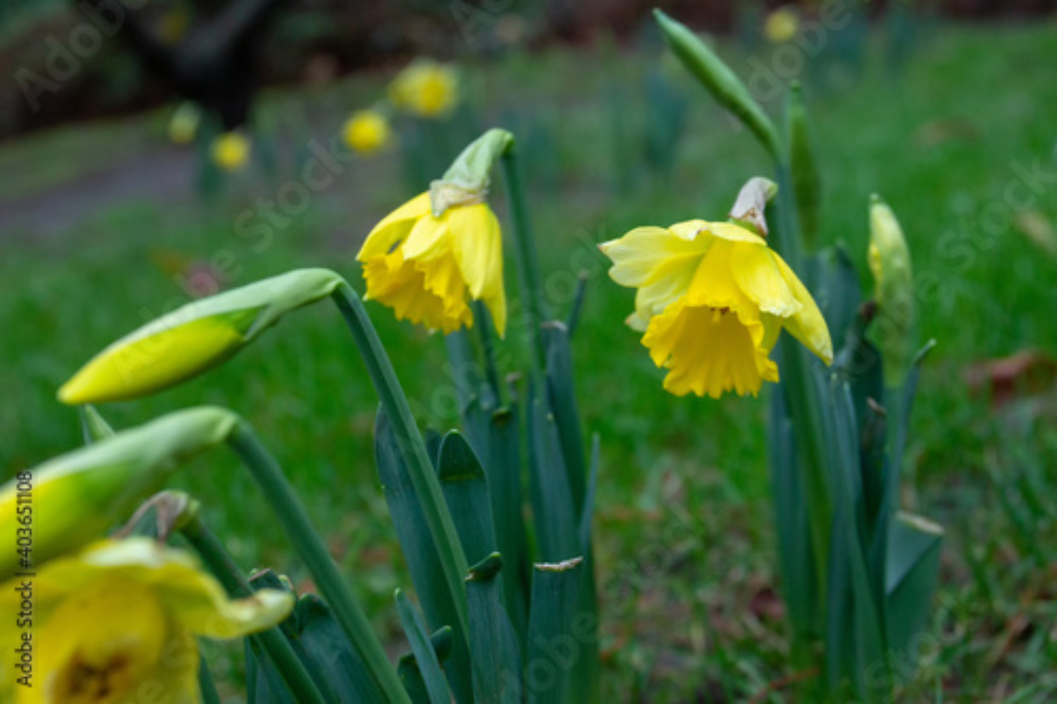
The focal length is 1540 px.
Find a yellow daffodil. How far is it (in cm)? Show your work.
Pixel: (193, 337)
Opposite edges: (60, 398), (335, 273)
Size in the image = sqrt((335 - 60)^2 + (398 - 273)^2) = 302 px
Real size: about 7.3 cm
Distance = focal length * real size / size in the image = 1540 * 7.3 / 302 = 37.2 cm
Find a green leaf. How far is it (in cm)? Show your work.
Pixel: (421, 552)
Opposite edges: (379, 411), (470, 700)
Size in the image = sqrt((470 - 379)^2 + (700 - 411)^2) = 303 px
Real size: about 9.3 cm
Distance = focal length * real size / size in the image = 1540 * 9.3 / 303 = 47.3 cm
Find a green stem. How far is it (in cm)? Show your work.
Pixel: (806, 400)
Opposite edges: (781, 163), (823, 612)
Size in the image = sqrt((823 - 781)^2 + (612 - 163)^2) = 451 px
Real size: about 15.2 cm
Distance = focal length * real size / size in the image = 1540 * 15.2 / 451 = 51.9 cm
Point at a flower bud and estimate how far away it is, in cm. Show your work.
Pixel: (891, 290)
Opposite edges: (876, 195), (899, 383)
Size in the image = sqrt((899 - 876)^2 + (383 - 195)^2) = 189 px
Real size: about 6.5 cm
Distance = focal length * real size / size in the image = 1540 * 6.5 / 189 = 53.0 cm
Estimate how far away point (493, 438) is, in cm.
50.3
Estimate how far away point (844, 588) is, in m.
0.532
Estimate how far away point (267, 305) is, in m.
0.384
